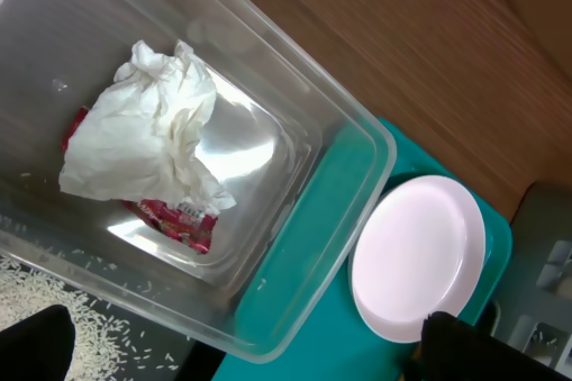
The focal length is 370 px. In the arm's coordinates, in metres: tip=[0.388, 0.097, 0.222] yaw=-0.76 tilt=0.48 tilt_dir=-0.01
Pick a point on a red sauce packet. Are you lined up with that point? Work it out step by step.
Red sauce packet: pixel (174, 218)
Spot straight below the gripper: (159, 209)
Gap right in the image ≈ 0.010 m
Gap up in the image ≈ -0.008 m
Image right, in the arm's axes = (cos(yaw), sin(yaw)) = (cos(-0.76), sin(-0.76)) = (0.725, -0.689)
Image up, in the arm's axes = (-sin(yaw), cos(yaw)) = (0.689, 0.725)
Move = gap right · image right + gap up · image up = 0.010 · (0.725, -0.689) + (-0.008) · (0.689, 0.725) = (0.002, -0.013) m
New position = tip + move = (0.388, 0.097) + (0.002, -0.013) = (0.390, 0.084) m
Distance to move = √(0.002² + (-0.013)²) = 0.013 m
Lined up (within 0.02 m)? 0.013 < 0.02, so yes
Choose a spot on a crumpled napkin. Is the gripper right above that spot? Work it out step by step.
Crumpled napkin: pixel (153, 121)
Spot straight below the gripper: (159, 209)
Gap right in the image ≈ -0.003 m
Gap up in the image ≈ 0.062 m
Image right, in the arm's axes = (cos(yaw), sin(yaw)) = (cos(-0.76), sin(-0.76)) = (0.725, -0.689)
Image up, in the arm's axes = (-sin(yaw), cos(yaw)) = (0.689, 0.725)
Move = gap right · image right + gap up · image up = -0.003 · (0.725, -0.689) + 0.062 · (0.689, 0.725) = (0.041, 0.047) m
New position = tip + move = (0.388, 0.097) + (0.041, 0.047) = (0.429, 0.144) m
Distance to move = √(0.041² + 0.047²) = 0.062 m
Lined up (within 0.02 m)? 0.062 ≥ 0.02, so no
